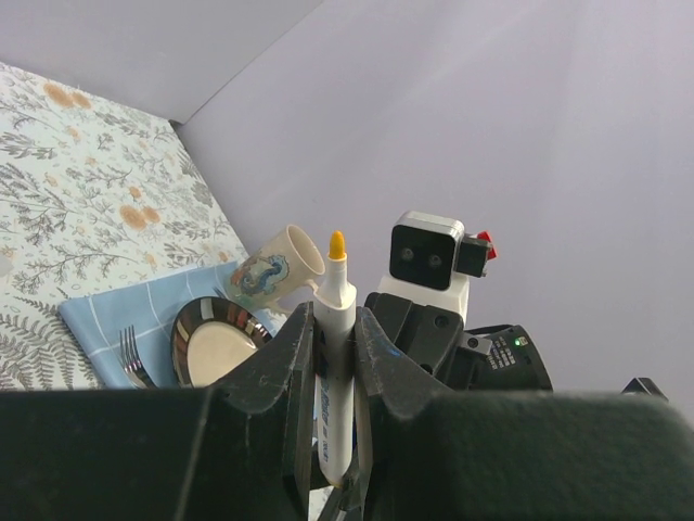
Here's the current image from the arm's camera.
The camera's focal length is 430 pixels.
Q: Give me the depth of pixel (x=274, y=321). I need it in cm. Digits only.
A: 74.4
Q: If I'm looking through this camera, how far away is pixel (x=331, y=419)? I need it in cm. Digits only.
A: 14.6
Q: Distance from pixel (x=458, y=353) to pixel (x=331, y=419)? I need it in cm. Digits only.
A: 12.6
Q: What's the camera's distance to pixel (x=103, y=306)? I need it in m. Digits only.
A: 0.436
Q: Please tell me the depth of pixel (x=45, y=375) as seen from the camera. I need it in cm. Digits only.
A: 35.7
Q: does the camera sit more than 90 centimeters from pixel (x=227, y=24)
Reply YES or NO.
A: NO.
